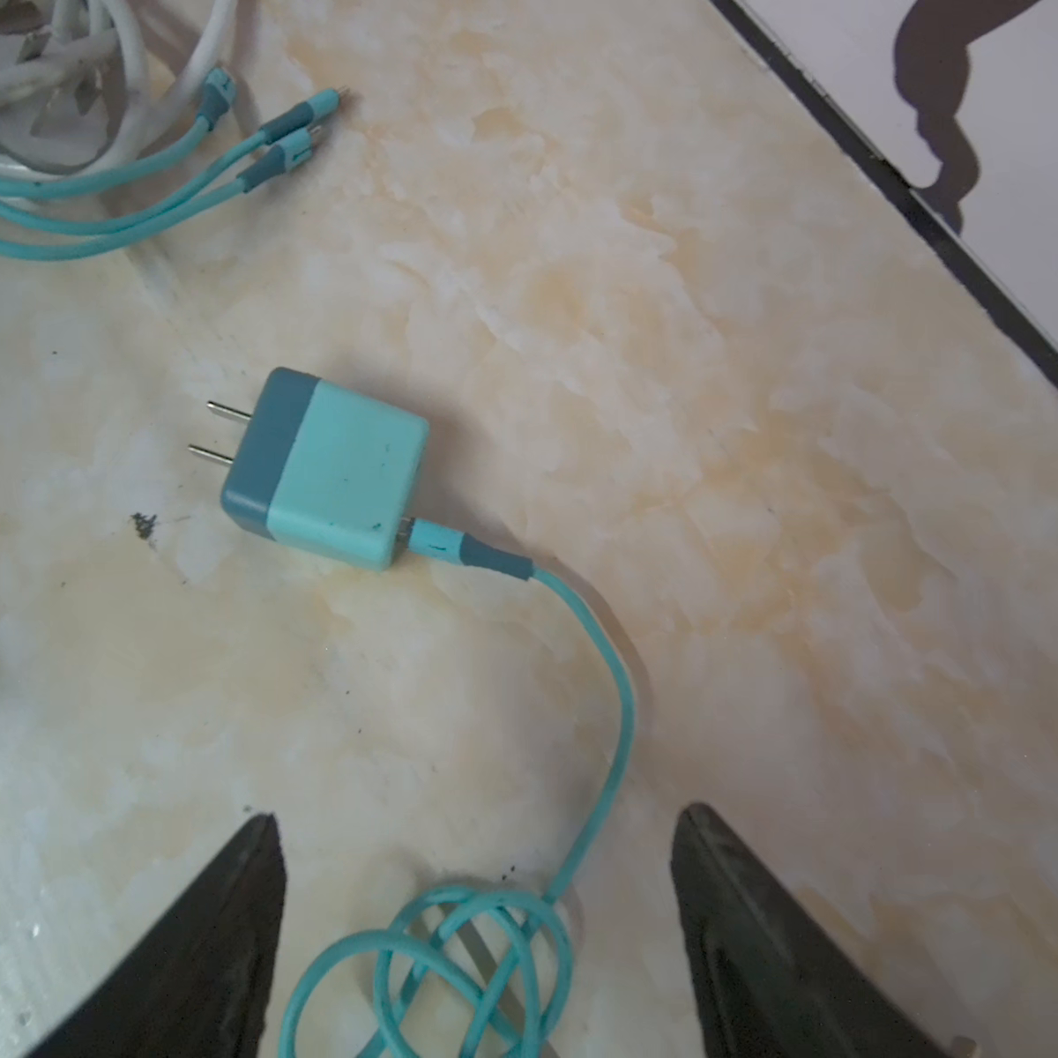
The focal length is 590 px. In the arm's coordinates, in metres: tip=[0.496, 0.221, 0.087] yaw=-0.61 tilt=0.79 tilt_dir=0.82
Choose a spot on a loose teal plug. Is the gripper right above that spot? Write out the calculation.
Loose teal plug: pixel (324, 468)
Spot straight below the gripper: (435, 786)
Gap right in the picture ≈ -0.033 m
Gap up in the picture ≈ 0.075 m
Picture right, in the arm's axes = (cos(yaw), sin(yaw)) = (cos(-0.61), sin(-0.61)) = (0.820, -0.573)
Picture up, in the arm's axes = (-sin(yaw), cos(yaw)) = (0.573, 0.820)
Move = gap right × picture right + gap up × picture up = -0.033 × (0.820, -0.573) + 0.075 × (0.573, 0.820) = (0.016, 0.080) m
Goal = tip + move = (0.496, 0.221) + (0.016, 0.080) = (0.512, 0.301) m
Length of the move = √(0.016² + 0.080²) = 0.082 m
Lined up (within 0.02 m)? 0.082 ≥ 0.02, so no
